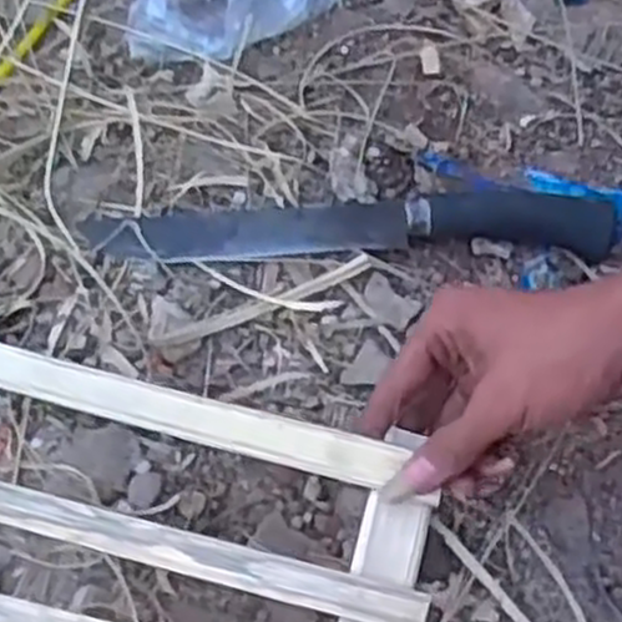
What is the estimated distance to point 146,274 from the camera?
540 millimetres

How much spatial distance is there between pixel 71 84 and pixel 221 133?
0.331 ft

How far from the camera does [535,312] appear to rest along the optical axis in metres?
0.42

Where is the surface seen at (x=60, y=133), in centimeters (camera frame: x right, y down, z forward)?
(-14.8, -10.4, 57.8)

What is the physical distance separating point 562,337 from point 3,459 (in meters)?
0.27

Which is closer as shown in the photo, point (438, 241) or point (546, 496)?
point (546, 496)

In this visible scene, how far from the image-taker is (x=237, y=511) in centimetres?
49.1

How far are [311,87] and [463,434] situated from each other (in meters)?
0.28

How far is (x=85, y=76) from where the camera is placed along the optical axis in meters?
0.61

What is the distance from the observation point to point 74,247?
1.766ft

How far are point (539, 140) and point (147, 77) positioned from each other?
24.4 cm

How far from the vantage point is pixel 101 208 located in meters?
0.56

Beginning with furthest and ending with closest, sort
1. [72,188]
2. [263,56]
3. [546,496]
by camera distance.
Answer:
1. [263,56]
2. [72,188]
3. [546,496]

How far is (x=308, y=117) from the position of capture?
0.60 meters

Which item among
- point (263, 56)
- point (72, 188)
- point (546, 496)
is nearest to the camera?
point (546, 496)

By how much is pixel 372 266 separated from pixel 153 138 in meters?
0.15

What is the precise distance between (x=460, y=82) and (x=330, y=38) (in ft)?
0.29

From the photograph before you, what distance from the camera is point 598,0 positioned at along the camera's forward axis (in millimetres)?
657

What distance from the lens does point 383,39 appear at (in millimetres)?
636

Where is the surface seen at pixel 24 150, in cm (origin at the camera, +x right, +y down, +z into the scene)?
(-17.0, -9.6, 58.3)

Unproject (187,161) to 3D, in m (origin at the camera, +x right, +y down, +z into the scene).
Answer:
(-0.073, -0.088, 0.582)

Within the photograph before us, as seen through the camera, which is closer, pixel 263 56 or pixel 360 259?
pixel 360 259
